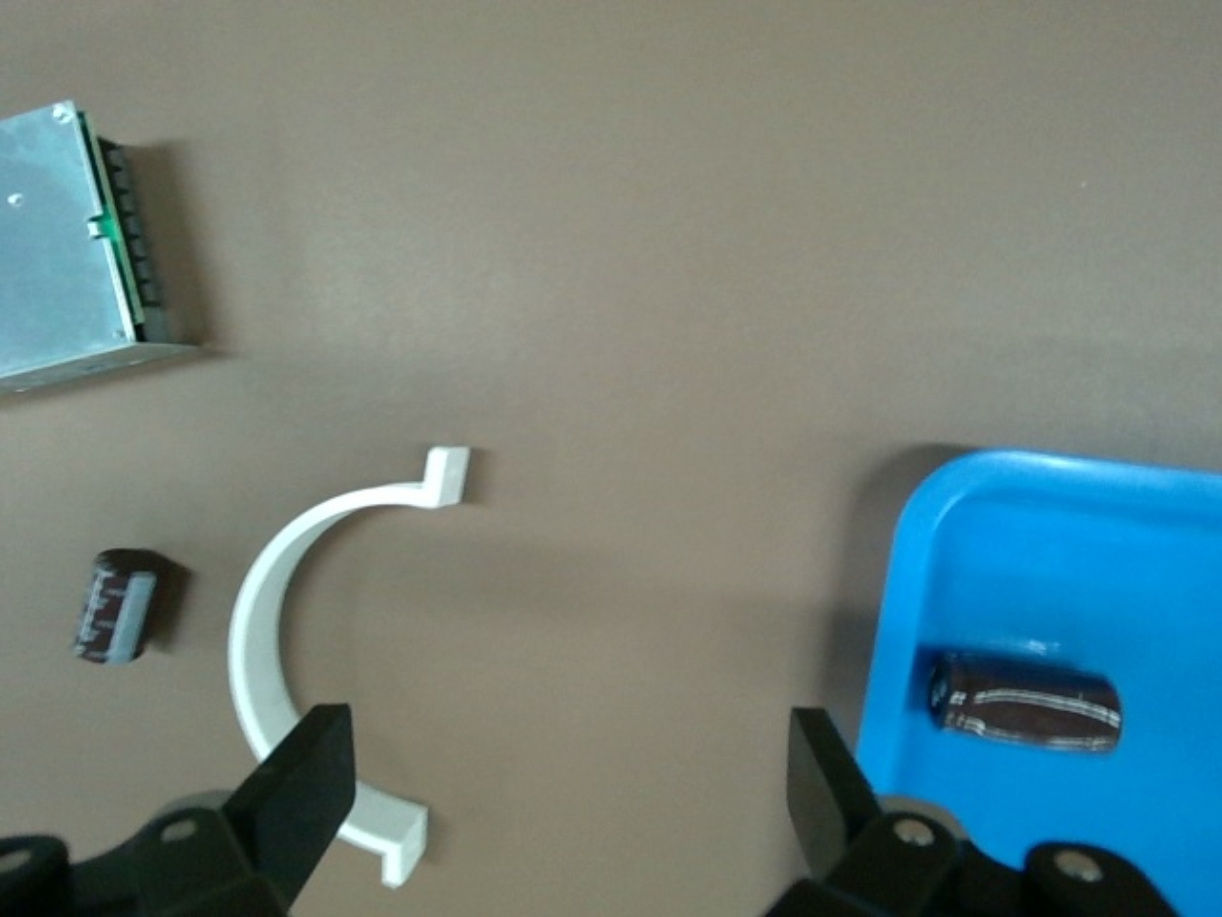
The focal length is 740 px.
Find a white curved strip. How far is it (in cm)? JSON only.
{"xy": [388, 826], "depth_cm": 33.2}
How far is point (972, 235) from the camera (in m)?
0.281
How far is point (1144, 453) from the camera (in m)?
0.281
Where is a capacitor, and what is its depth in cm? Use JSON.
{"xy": [134, 587], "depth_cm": 32.9}
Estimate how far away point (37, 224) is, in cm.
29.9
